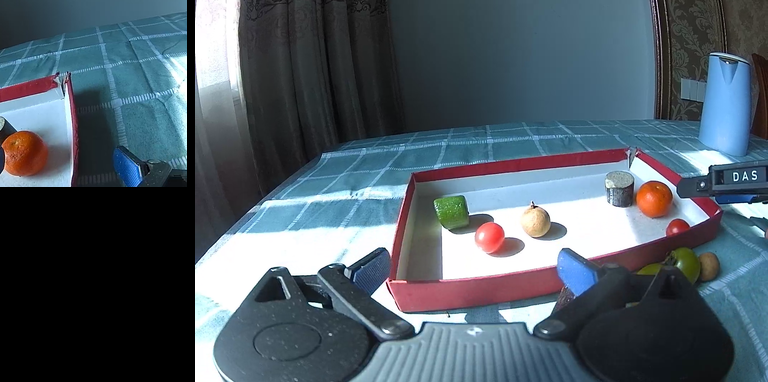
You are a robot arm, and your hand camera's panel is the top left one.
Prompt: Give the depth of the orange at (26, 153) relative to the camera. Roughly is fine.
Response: about 18 centimetres

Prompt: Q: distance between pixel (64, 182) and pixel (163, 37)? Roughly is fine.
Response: about 36 centimetres

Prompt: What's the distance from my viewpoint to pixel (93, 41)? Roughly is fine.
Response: about 50 centimetres

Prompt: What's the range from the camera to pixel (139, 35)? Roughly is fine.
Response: about 47 centimetres

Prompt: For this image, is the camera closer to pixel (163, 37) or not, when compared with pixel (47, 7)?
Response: yes

